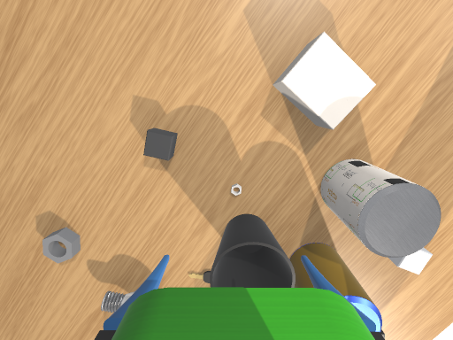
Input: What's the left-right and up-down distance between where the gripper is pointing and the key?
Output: left 4.3 centimeters and down 14.5 centimeters
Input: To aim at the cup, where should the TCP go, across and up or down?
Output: right 2.7 centimeters and down 10.9 centimeters
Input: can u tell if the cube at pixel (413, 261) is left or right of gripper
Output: right
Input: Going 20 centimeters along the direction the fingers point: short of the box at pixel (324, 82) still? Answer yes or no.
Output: no
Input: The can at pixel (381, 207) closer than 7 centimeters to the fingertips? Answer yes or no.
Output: no
